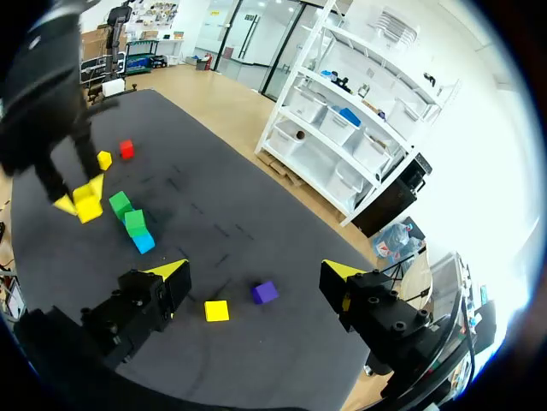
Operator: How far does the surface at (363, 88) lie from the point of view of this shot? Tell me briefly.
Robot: Maybe 103.2 centimeters.
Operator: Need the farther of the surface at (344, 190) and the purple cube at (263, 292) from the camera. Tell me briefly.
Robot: Probably the surface at (344, 190).
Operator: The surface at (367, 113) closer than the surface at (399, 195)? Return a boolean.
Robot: true
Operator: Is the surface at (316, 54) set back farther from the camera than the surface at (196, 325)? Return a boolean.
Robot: true
